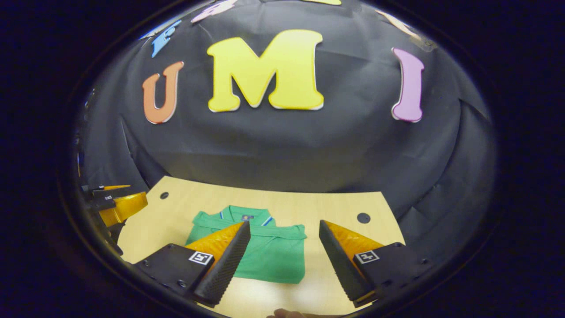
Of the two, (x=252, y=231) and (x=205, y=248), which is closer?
(x=205, y=248)

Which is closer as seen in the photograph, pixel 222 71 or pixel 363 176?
pixel 222 71

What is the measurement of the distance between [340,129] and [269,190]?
0.380 meters

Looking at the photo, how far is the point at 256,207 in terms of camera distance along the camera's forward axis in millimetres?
486

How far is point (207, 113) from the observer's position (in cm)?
38.6

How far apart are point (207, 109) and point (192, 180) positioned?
413 millimetres

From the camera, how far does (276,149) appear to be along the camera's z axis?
1.436 ft

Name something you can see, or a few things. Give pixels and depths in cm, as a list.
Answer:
- table (335,212): 45.7 cm

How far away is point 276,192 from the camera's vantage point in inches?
22.01

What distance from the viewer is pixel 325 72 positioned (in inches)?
11.73

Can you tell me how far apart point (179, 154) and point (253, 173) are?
13.29 inches

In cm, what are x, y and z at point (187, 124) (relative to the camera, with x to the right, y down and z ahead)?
(-34.2, -15.4, 40.7)

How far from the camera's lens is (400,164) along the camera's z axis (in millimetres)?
419

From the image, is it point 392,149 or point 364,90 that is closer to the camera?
point 364,90

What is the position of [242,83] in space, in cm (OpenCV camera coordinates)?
(-11.7, -25.7, 33.6)

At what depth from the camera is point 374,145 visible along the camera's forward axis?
395 millimetres

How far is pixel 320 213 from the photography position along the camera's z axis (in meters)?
0.458

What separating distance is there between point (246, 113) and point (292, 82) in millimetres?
166
